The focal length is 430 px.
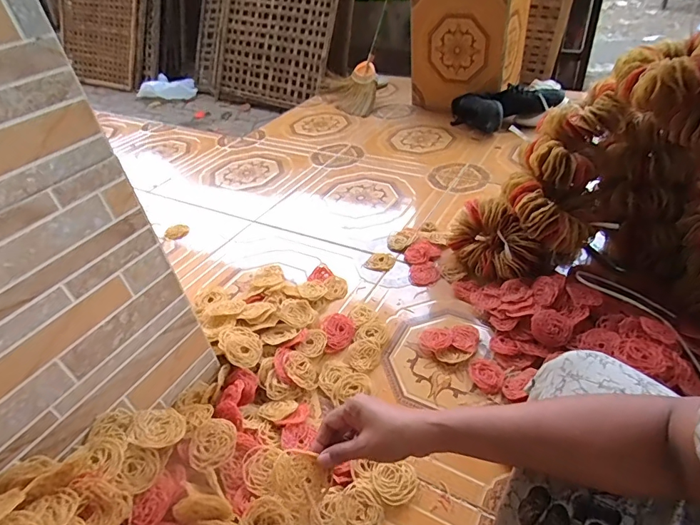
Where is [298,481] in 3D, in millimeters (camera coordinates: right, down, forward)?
(-53, 231, 457)

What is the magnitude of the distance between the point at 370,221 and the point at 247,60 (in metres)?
1.46

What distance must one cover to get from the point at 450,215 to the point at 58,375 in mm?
801

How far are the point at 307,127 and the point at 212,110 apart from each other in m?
0.79

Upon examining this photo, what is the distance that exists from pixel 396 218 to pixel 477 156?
0.37 meters

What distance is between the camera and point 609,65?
2.16 meters

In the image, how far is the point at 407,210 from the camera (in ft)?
3.52

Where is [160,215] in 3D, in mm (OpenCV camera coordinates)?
(-514, -128, 1210)

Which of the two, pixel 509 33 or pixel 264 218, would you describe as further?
pixel 509 33

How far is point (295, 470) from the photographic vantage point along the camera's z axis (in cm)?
46.1

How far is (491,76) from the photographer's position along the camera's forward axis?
56.69 inches

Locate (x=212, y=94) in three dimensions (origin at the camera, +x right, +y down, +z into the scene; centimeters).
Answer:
(-69.8, -86.5, 226.1)

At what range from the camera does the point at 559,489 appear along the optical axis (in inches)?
15.80

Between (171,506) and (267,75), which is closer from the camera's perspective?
(171,506)

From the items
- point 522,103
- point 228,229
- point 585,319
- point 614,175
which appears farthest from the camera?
point 522,103

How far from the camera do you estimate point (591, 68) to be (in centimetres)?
220.0

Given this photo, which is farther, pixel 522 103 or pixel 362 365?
pixel 522 103

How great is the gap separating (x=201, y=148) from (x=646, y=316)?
4.580ft

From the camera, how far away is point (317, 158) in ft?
4.48

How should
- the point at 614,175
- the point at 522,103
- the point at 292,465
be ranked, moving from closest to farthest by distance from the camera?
the point at 292,465 < the point at 614,175 < the point at 522,103

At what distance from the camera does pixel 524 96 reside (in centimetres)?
128.9

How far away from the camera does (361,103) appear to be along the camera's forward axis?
1647 millimetres

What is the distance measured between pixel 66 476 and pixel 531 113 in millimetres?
1391
